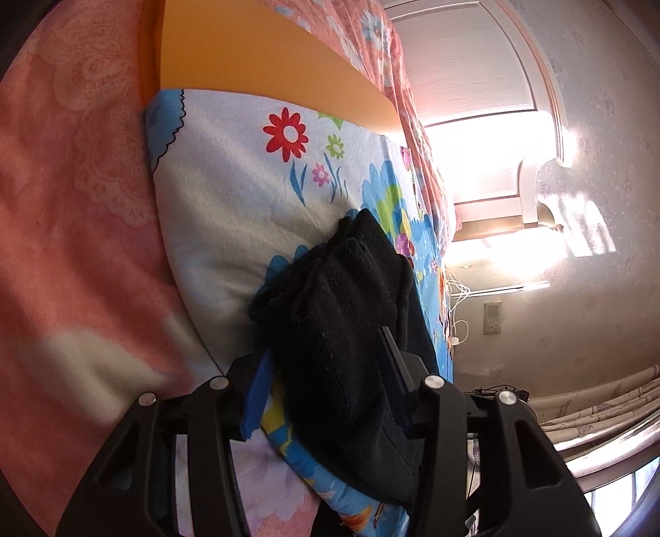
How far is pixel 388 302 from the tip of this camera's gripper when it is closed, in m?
0.051

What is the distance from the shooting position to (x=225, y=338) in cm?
10.3

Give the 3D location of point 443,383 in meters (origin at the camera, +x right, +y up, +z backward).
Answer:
(0.039, -0.037, -0.073)

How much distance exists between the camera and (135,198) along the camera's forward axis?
76mm

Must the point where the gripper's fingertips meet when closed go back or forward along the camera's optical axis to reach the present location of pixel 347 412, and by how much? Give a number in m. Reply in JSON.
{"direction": "back", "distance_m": 0.023}

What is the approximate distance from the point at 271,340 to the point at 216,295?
0.108 feet

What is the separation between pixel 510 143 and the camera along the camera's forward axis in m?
0.671

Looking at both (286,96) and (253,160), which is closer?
(253,160)

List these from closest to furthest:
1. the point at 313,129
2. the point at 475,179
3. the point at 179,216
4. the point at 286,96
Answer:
the point at 179,216
the point at 286,96
the point at 313,129
the point at 475,179

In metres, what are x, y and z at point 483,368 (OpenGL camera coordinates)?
(0.800, -0.498, -1.071)

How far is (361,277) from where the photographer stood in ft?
0.487

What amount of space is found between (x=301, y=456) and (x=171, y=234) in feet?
0.453

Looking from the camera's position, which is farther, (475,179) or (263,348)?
(475,179)

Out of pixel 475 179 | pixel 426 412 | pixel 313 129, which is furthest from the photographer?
pixel 475 179

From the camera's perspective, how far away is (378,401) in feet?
0.418

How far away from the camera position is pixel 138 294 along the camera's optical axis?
7.5 cm

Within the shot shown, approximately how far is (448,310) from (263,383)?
0.711 metres

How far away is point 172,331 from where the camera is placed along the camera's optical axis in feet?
0.277

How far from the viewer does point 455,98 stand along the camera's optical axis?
2.298 feet

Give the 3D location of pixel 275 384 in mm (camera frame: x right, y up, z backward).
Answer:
(-27, -57, -117)

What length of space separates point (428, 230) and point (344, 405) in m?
0.555

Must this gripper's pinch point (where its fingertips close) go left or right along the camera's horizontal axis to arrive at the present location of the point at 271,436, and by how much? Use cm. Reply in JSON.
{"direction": "left", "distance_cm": 3.0}

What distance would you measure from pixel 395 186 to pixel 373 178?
0.268 feet

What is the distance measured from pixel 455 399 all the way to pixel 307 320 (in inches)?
2.54

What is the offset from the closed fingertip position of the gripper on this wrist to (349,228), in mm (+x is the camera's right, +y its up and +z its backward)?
(15, 66, -53)

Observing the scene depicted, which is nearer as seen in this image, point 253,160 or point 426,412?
point 426,412

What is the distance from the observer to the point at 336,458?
4.94 inches
